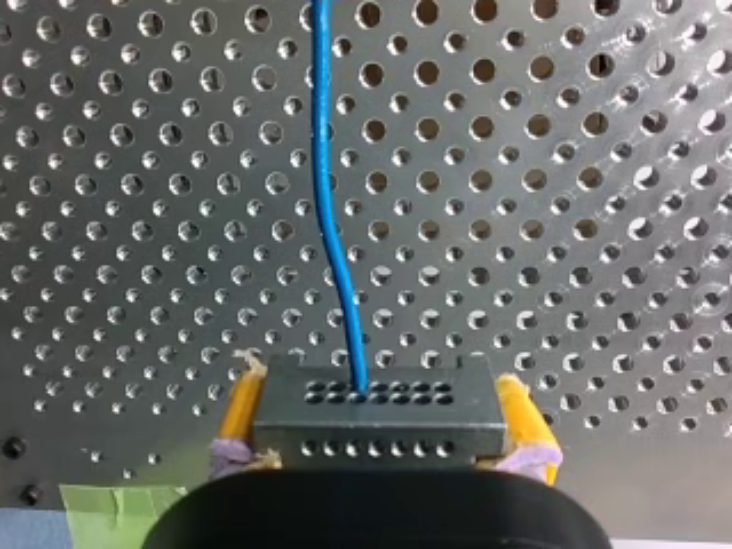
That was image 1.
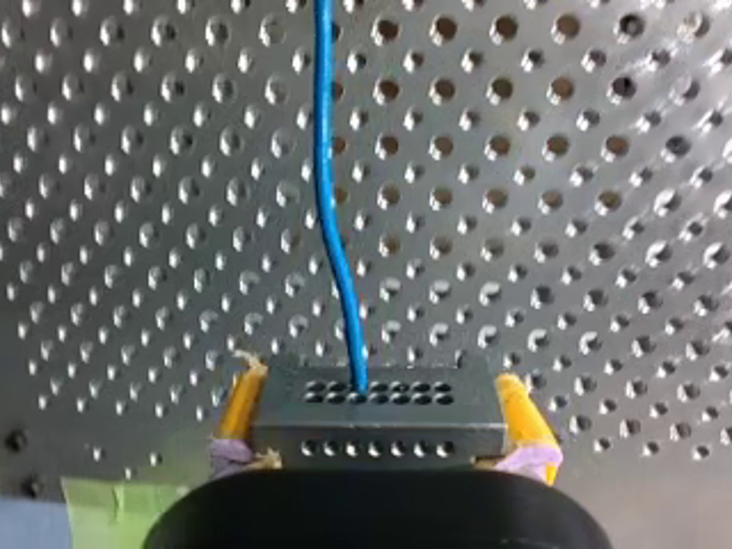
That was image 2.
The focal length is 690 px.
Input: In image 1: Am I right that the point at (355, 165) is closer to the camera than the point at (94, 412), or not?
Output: yes
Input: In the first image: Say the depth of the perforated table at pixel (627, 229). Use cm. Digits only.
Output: 25.4
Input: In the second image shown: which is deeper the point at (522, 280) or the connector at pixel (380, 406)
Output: point at (522, 280)
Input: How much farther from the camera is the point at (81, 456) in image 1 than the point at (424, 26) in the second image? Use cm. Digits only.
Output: 11.0
